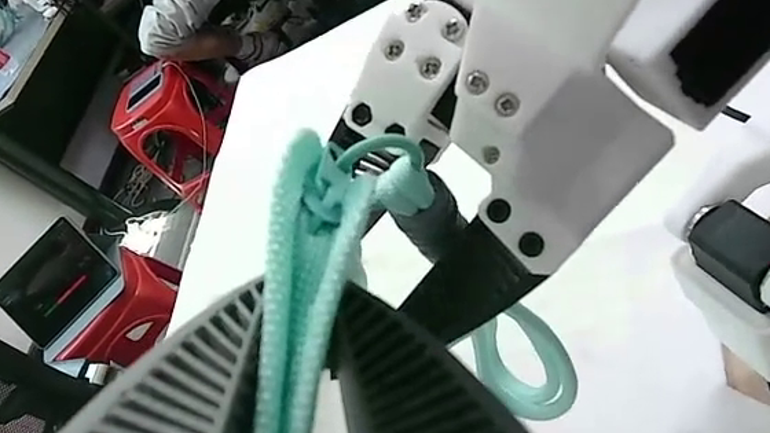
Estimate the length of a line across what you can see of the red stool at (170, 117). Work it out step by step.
True size ≈ 40.1 cm
Endpoints: (153, 173), (187, 64)
Size in the image = √((187 - 153)² + (173 - 64)²) = 114 px
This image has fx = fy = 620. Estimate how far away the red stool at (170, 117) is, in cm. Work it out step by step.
Distance from the camera = focal length × true size / size in the image = 620 × 40.1 / 114 = 218.1 cm
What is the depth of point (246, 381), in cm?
9.8
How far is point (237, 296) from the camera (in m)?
0.11
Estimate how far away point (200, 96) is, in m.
2.17
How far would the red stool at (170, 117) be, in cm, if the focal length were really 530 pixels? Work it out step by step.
Distance from the camera = focal length × true size / size in the image = 530 × 40.1 / 114 = 186.4 cm
